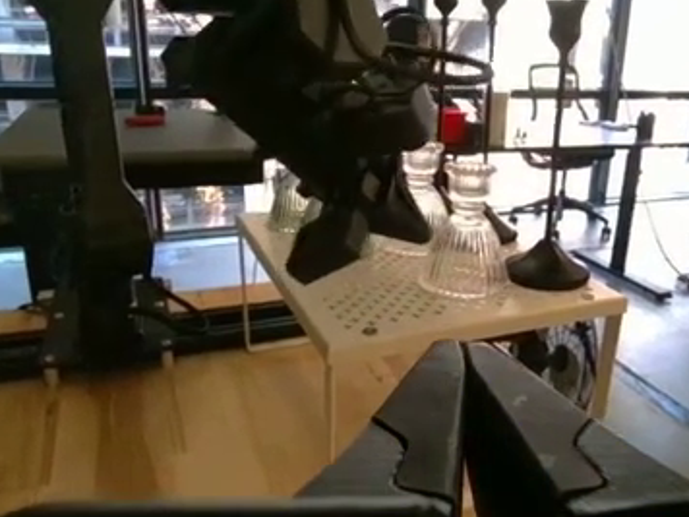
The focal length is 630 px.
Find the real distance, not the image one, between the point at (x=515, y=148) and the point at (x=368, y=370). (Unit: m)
Around 2.063 m.

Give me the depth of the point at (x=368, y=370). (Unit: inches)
26.0 in.

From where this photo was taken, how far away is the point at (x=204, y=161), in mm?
Looks like 1067 mm.

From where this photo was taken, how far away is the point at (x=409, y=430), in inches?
About 2.8 in from the camera.

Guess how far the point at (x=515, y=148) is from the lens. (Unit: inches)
The depth is 99.2 in.

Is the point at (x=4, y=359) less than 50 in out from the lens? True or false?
true

